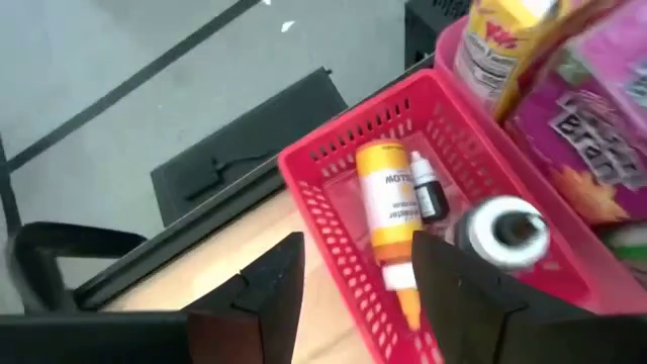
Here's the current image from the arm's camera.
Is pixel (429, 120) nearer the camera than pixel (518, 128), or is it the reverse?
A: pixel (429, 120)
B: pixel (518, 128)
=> B
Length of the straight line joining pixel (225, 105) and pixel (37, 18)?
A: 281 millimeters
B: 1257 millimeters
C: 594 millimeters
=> B
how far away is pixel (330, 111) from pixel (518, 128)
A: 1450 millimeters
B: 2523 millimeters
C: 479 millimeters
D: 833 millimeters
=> C
